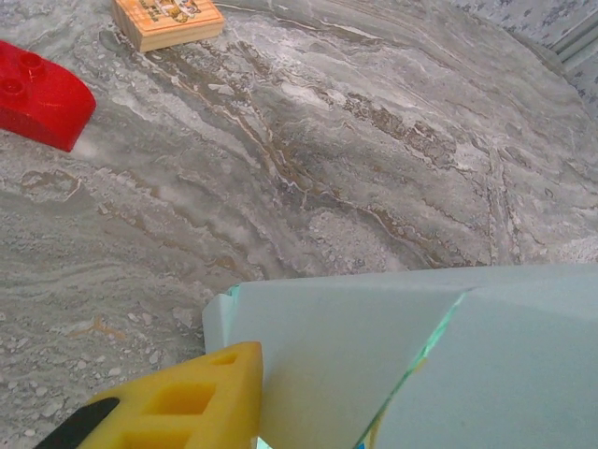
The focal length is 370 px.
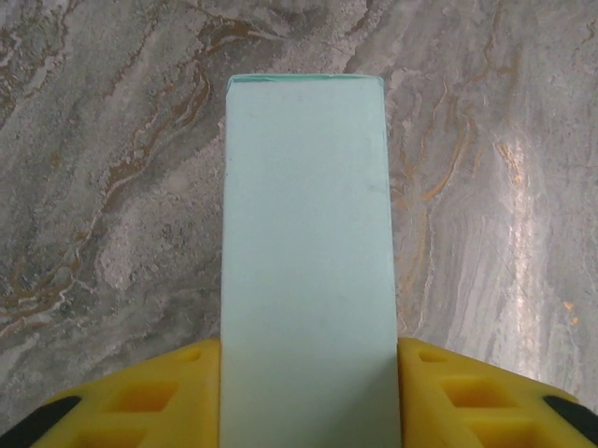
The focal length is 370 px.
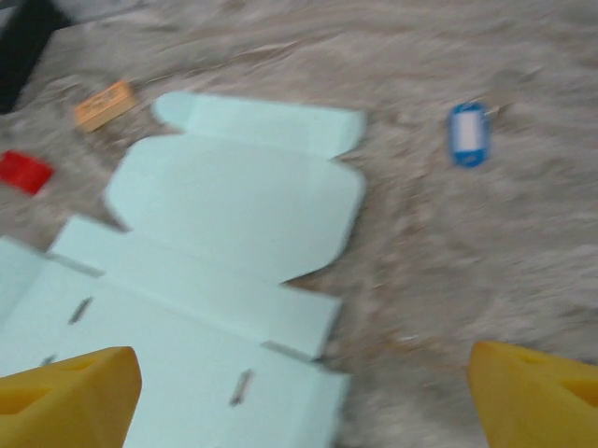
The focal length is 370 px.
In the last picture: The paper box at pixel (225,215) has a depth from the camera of 0.279 m.
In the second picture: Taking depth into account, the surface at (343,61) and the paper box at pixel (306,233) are 0.154 m apart.
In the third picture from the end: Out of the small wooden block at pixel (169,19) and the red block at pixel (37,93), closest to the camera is the red block.
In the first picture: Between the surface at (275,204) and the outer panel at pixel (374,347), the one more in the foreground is the outer panel at pixel (374,347).
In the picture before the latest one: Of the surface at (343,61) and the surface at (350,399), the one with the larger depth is the surface at (343,61).
